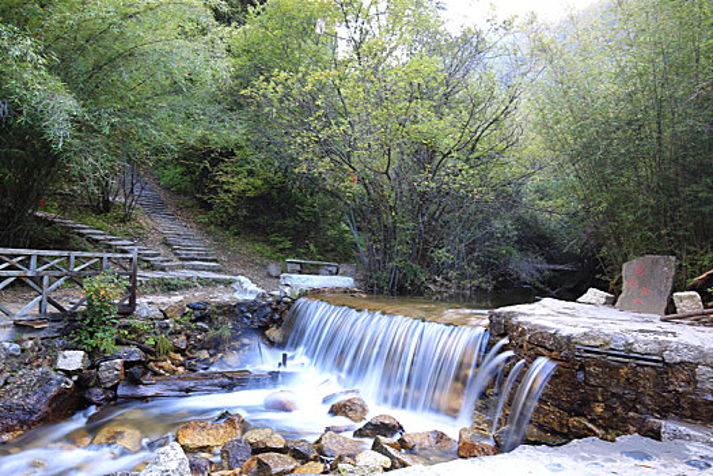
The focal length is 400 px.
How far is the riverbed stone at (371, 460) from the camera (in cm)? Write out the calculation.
Opposite edges: (354, 458), (391, 462)
True size ≈ 29.8 cm
Size in the image = √((391 - 354)² + (462 - 458)²) = 37 px
Distance = focal length × true size / size in the image = 400 × 29.8 / 37 = 322.2 cm
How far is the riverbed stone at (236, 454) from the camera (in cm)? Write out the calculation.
Opposite edges: (220, 453), (251, 453)
True size ≈ 26.8 cm
Size in the image = 251 - 220 = 31 px
Distance = focal length × true size / size in the image = 400 × 26.8 / 31 = 345.8 cm
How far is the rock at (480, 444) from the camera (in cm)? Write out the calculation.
Opposite edges: (457, 450), (498, 450)
True size ≈ 34.3 cm
Size in the image = 498 - 457 = 41 px
Distance = focal length × true size / size in the image = 400 × 34.3 / 41 = 334.6 cm
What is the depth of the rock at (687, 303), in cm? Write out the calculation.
Opposite edges: (673, 301), (702, 301)
True size ≈ 29.5 cm
Size in the image = 702 - 673 = 29 px
Distance = focal length × true size / size in the image = 400 × 29.5 / 29 = 406.9 cm
